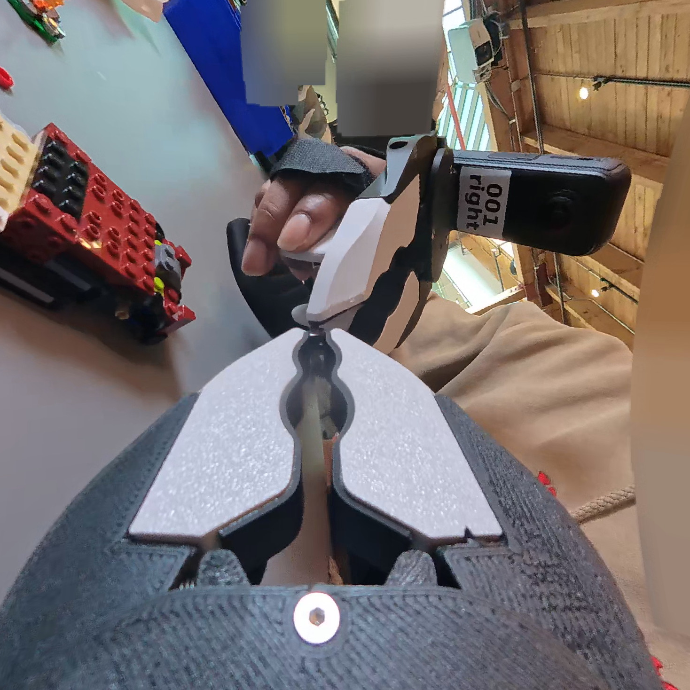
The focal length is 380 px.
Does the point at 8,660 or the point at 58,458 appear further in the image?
the point at 58,458

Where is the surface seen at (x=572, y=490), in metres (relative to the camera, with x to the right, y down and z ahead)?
(0.154, 0.100, 0.267)

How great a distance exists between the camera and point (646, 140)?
3.721 metres

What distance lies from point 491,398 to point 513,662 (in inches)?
12.32

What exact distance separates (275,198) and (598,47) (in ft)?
16.366

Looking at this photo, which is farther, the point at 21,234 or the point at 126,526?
the point at 21,234

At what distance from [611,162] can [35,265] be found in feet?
0.808

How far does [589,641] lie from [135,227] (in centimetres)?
17.6

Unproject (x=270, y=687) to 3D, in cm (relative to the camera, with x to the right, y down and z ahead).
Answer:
(-0.9, 4.0, 4.2)

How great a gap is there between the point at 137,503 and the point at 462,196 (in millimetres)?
233

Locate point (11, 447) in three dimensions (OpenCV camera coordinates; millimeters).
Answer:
(-90, 28, 94)

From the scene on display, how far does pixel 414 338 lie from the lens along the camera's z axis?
16.97 inches

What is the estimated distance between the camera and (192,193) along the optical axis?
302 mm

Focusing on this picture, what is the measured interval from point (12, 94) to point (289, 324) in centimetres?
21.7

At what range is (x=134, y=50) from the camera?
1.067ft

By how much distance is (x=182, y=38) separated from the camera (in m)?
0.615

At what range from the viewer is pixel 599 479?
10.54 inches

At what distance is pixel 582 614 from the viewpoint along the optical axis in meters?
0.055

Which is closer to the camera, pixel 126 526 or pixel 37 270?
pixel 126 526

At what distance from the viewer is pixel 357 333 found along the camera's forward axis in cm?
16.8

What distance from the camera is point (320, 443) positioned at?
1.058 feet
